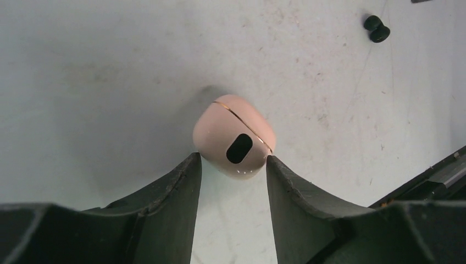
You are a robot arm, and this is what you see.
* **TCP lateral offset to the black earbud seen at (376, 28):** right by 13.9 centimetres
* **depth to the black earbud seen at (376, 28):** 22.5 centimetres
* **fingertips to the closed pink case seen at (234, 137):** 1.8 centimetres
